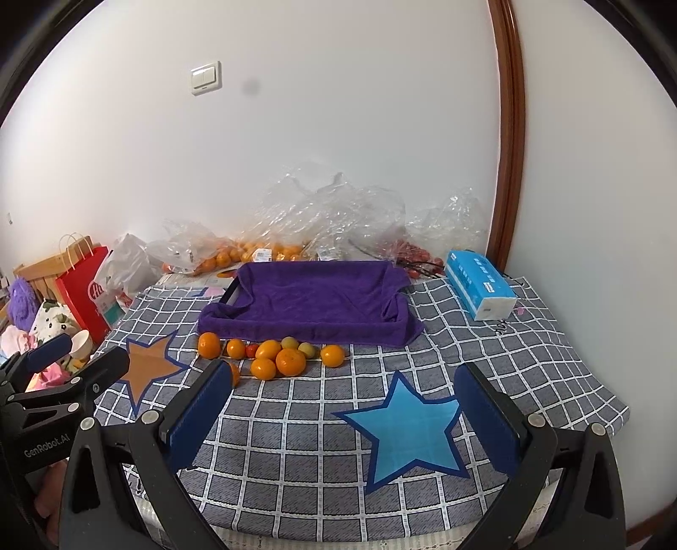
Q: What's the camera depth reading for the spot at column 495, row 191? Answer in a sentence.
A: Measured from the camera, the spot at column 495, row 191 is 621 mm away.
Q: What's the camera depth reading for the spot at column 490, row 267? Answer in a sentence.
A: Measured from the camera, the spot at column 490, row 267 is 458 mm away.
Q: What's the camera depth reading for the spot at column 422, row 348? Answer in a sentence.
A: Measured from the camera, the spot at column 422, row 348 is 379 mm away.
